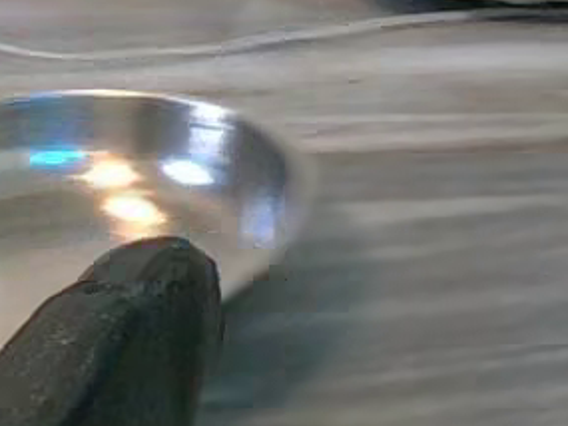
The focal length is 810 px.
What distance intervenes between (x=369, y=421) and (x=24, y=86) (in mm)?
274

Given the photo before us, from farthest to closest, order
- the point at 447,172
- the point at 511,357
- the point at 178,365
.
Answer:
the point at 447,172 → the point at 511,357 → the point at 178,365

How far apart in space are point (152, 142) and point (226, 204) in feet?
0.133

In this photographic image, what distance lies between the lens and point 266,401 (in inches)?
7.56

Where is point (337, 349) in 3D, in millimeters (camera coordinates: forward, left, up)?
(207, -14, -35)

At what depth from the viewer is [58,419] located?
0.065 m

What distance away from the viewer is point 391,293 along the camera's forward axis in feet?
0.745

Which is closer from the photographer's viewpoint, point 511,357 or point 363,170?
point 511,357

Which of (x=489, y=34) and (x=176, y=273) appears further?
(x=489, y=34)

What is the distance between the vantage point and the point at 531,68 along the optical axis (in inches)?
15.47

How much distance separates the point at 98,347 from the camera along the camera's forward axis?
0.073m

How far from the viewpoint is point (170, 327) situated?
0.088 meters

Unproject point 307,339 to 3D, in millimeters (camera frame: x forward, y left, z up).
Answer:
(211, -7, -33)

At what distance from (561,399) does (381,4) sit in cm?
36.2

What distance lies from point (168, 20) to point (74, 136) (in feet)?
0.733

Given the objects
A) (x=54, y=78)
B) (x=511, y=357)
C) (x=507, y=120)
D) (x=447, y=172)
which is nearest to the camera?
(x=511, y=357)

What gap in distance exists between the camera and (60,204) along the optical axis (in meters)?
0.269

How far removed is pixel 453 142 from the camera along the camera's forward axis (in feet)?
1.047

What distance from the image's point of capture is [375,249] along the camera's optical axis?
0.817ft

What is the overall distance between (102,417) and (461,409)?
0.427 feet

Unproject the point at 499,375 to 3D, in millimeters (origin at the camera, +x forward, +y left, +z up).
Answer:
(193, -53, -40)

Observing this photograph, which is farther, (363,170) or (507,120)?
(507,120)

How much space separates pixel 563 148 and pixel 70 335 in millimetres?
270
